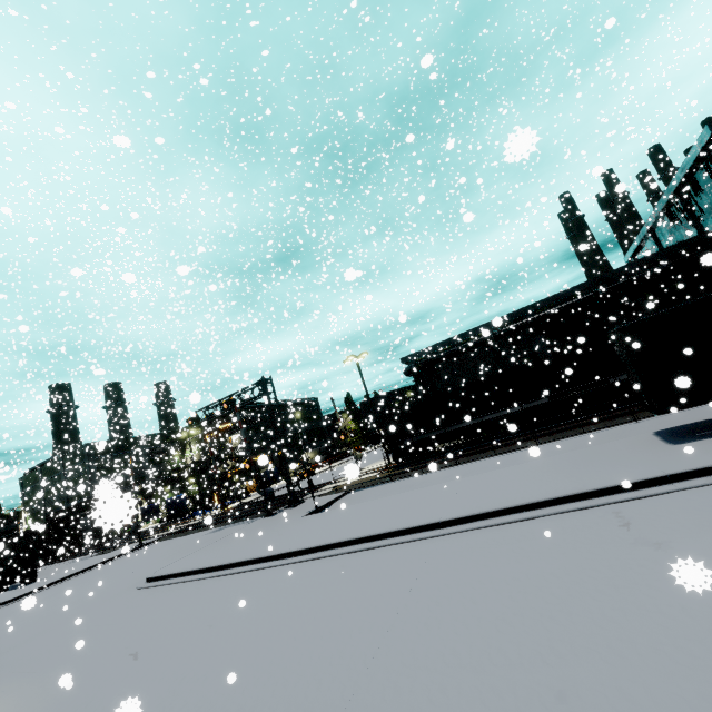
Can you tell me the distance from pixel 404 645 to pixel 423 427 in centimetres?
2086

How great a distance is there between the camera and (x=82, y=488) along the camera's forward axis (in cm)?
887

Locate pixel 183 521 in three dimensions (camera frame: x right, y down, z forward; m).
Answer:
(-19.82, 18.93, 40.78)

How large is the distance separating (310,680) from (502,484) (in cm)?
862

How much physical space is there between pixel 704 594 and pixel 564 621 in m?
1.70

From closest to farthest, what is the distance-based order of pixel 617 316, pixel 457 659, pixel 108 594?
pixel 457 659 → pixel 108 594 → pixel 617 316

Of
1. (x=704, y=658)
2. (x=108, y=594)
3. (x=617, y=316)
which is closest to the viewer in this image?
(x=704, y=658)

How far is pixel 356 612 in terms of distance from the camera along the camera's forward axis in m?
6.92

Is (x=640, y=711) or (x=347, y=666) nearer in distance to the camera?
(x=640, y=711)

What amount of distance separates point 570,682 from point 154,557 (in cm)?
2595

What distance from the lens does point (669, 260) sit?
33.2m

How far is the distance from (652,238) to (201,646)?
5490 centimetres

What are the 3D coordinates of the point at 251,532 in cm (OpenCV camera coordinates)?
(-544, 922, 1861)

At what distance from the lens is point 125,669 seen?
25.4ft

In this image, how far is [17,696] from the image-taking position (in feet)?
26.7

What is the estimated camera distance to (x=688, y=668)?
354 centimetres

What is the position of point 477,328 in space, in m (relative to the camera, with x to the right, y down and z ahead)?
(13.87, -3.10, 40.53)

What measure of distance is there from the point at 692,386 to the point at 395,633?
10309 millimetres

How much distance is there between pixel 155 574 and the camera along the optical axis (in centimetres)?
1558

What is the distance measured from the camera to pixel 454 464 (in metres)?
19.2

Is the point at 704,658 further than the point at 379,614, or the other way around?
the point at 379,614

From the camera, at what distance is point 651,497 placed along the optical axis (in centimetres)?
779

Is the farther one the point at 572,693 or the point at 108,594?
the point at 108,594
